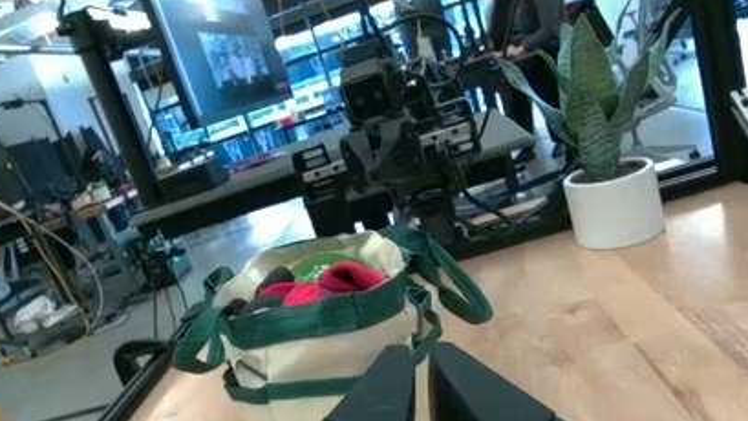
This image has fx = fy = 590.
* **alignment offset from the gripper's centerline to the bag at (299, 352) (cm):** 4.2 left, 10.0 down
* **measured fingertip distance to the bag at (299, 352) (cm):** 21.6
